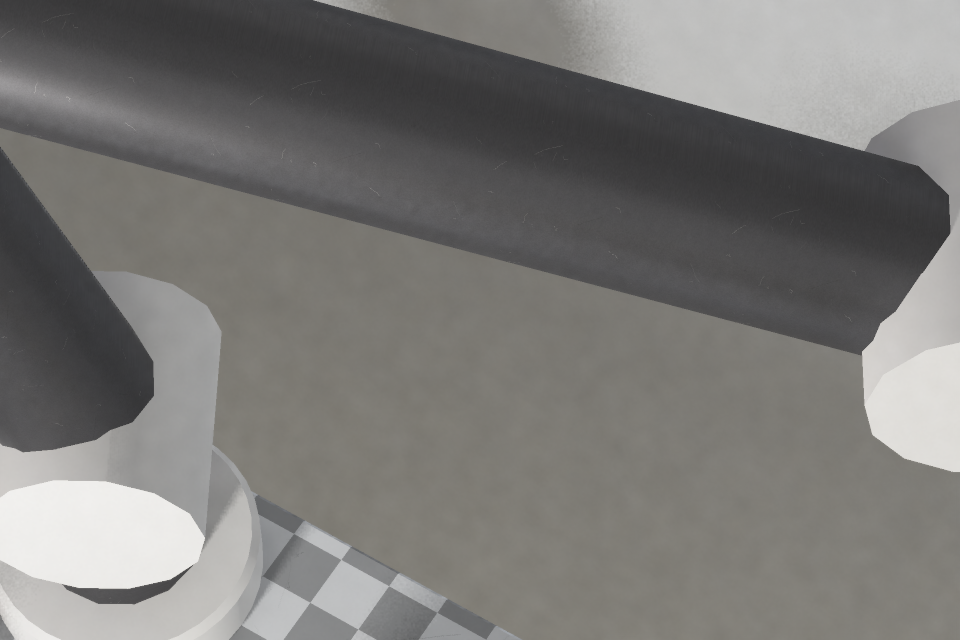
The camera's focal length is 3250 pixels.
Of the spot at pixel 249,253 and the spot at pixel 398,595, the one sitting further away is the spot at pixel 249,253.
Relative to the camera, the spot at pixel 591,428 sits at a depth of 2.2 m.
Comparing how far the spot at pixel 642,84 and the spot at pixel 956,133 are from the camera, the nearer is the spot at pixel 956,133.
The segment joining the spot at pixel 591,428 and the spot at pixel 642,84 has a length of 0.4 m.
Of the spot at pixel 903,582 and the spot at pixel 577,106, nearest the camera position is the spot at pixel 577,106.
